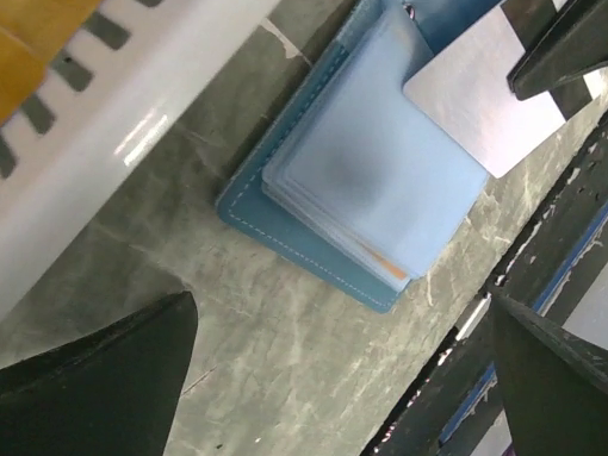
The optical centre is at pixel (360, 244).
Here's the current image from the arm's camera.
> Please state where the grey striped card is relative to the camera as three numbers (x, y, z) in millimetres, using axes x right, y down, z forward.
34, -49, 166
